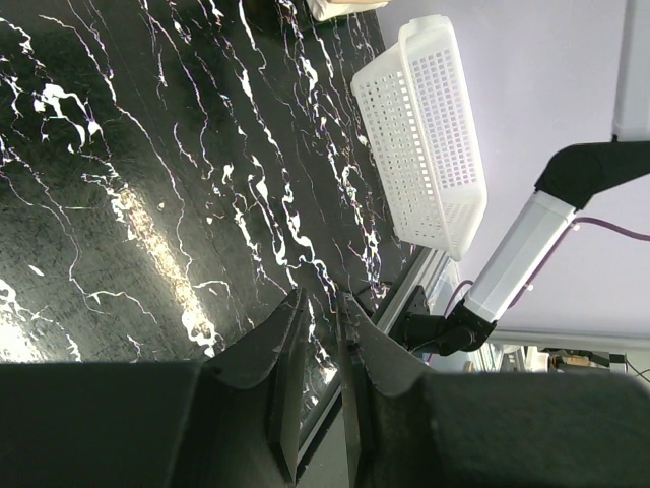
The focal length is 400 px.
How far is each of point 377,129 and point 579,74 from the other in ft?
1.18

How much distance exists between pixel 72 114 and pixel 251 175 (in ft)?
0.56

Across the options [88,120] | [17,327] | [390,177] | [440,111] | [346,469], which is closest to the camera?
[346,469]

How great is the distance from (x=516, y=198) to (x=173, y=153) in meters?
0.68

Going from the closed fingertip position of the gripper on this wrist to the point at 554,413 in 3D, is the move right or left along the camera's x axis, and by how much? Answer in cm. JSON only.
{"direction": "right", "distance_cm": 2.1}

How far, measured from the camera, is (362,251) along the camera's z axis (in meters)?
0.58

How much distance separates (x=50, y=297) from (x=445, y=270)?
0.75 metres

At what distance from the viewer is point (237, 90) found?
15.76 inches

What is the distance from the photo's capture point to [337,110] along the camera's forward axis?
1.816ft

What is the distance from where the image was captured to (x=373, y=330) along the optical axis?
101mm

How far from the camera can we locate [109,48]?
0.972ft

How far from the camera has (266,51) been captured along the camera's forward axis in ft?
1.44

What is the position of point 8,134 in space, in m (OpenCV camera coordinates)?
(-0.197, -0.070, 0.242)

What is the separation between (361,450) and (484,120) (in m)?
0.79

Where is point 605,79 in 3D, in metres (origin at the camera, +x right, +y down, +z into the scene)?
(0.448, -0.269, 0.628)

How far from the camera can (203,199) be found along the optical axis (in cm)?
35.9

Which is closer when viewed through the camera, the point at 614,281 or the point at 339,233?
the point at 339,233

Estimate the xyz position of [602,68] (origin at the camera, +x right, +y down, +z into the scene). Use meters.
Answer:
(0.439, -0.285, 0.623)

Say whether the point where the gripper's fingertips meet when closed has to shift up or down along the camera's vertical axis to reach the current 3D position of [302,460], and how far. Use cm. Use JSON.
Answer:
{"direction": "down", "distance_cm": 22.5}

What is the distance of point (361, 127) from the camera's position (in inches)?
23.80

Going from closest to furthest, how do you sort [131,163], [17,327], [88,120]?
[17,327]
[88,120]
[131,163]

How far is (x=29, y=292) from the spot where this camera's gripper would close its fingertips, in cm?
20.9

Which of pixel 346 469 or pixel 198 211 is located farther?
pixel 198 211

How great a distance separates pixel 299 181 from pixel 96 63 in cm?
23.7

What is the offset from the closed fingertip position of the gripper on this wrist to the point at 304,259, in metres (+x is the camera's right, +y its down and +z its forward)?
(-0.025, -0.005, 0.324)

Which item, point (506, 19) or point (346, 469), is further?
point (506, 19)

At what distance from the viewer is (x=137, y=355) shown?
0.984 ft
